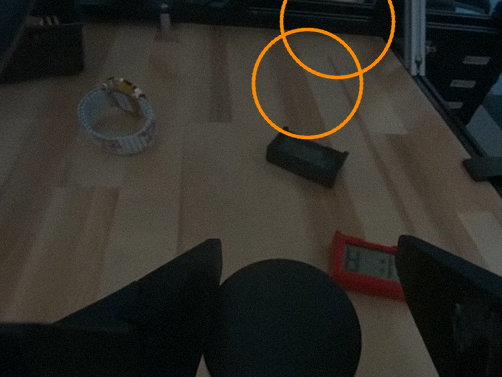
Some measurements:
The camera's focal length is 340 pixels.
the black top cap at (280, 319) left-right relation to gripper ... left
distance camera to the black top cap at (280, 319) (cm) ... 9
